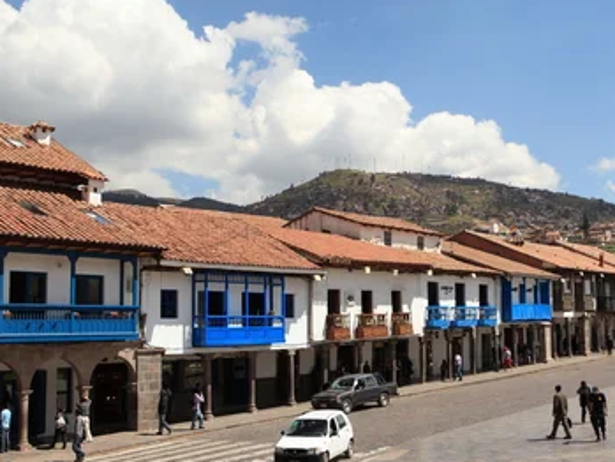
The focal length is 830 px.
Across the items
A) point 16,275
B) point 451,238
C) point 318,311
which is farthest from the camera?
point 451,238

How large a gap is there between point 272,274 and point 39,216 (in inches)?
417

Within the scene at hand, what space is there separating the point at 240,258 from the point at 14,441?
1095 centimetres

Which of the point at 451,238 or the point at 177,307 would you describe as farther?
the point at 451,238

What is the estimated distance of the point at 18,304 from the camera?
25.0m

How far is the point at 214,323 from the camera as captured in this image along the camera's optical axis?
3217 cm

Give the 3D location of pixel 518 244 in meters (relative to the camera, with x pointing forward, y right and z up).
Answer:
(65.63, 17.01, -1.08)

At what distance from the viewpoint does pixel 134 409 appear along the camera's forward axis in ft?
96.3

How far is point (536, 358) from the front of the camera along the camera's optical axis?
57.8 meters

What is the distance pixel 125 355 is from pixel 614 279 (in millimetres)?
53926

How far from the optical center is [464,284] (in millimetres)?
49648

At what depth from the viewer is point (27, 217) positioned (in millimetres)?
26430

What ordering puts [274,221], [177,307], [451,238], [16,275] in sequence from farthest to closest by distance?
1. [451,238]
2. [274,221]
3. [177,307]
4. [16,275]

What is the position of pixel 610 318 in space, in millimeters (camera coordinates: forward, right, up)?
(71031, 26537, -7665)

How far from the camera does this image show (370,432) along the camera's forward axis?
27349 mm

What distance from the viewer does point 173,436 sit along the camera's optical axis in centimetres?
2798

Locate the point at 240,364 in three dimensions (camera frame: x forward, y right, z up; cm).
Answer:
(3680, -292, -585)

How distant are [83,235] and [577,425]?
55.4 ft

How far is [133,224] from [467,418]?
568 inches

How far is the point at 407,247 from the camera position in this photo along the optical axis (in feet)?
168

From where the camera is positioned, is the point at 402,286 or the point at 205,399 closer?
the point at 205,399

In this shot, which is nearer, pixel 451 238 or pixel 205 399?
pixel 205 399

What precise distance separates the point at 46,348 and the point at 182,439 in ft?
17.2
